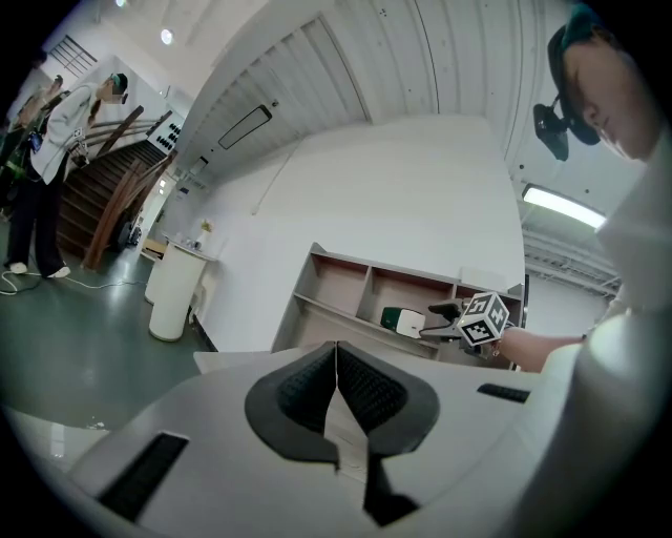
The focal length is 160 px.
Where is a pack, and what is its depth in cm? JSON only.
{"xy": [402, 322], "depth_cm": 43.2}
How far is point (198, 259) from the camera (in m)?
1.054
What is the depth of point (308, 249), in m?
0.962
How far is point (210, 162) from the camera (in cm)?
268.9
